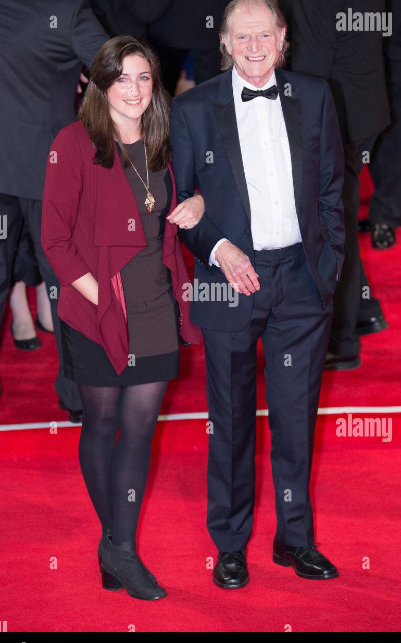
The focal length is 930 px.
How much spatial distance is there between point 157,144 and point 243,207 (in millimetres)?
312

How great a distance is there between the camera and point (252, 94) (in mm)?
2590

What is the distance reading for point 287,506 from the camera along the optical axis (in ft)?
9.47

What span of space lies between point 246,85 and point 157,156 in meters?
0.32

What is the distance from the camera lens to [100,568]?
290 centimetres

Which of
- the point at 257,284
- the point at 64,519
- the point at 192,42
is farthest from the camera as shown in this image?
the point at 192,42

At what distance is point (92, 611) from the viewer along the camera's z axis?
107 inches

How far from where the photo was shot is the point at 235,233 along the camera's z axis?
2.63 metres

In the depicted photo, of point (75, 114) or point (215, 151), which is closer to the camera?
point (215, 151)

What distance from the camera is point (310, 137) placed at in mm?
2655

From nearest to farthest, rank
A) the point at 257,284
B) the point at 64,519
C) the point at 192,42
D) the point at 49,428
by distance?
the point at 257,284
the point at 64,519
the point at 49,428
the point at 192,42

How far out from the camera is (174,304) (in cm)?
273

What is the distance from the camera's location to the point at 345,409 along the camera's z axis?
4.02m

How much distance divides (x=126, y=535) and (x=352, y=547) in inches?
30.4

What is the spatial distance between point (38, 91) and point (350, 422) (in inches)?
72.6

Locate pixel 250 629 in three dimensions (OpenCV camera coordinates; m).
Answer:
(0.14, 0.87, 2.62)

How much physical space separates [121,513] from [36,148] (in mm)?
1583

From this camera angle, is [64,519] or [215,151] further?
[64,519]

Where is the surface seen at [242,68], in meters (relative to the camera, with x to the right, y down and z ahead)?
(0.12, -0.71, 2.59)

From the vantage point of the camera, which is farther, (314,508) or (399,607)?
(314,508)

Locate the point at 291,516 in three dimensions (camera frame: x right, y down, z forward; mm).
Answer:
(284, 607, 2887)

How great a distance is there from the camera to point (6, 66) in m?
3.53

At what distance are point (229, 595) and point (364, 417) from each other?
53.3 inches
